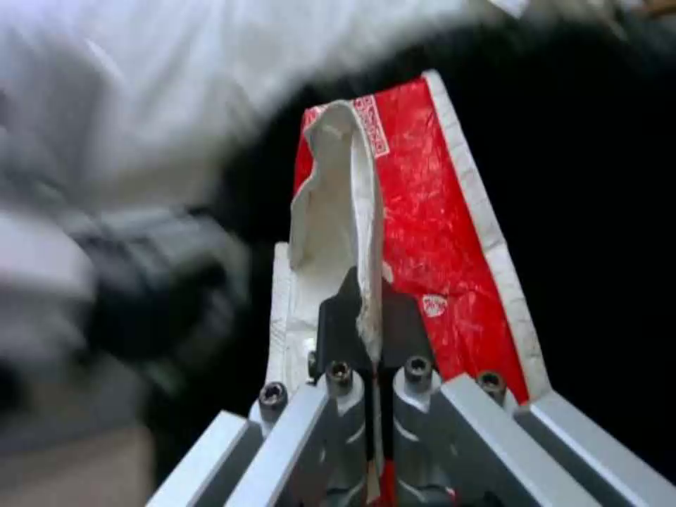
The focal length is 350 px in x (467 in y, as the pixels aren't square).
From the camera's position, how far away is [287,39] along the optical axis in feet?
1.671

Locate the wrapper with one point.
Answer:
[429, 232]

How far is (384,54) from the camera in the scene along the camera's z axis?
22.07 inches

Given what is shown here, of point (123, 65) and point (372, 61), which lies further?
point (372, 61)

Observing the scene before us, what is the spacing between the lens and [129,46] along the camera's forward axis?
43.9cm

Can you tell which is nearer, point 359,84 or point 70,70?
point 70,70

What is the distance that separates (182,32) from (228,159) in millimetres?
136

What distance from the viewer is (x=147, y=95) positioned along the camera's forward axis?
0.449 m

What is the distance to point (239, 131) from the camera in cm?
50.6

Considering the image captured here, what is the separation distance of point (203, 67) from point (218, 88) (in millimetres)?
27

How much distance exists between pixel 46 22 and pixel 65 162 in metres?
0.123

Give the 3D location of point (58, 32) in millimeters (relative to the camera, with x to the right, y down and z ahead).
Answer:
(-337, -196, 415)

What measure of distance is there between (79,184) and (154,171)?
0.092 meters

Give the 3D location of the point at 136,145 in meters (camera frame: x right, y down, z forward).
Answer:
(-0.268, -0.104, 0.459)

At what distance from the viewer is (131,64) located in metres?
0.441

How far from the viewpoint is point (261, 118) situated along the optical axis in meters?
0.511

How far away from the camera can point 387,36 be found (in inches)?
22.03
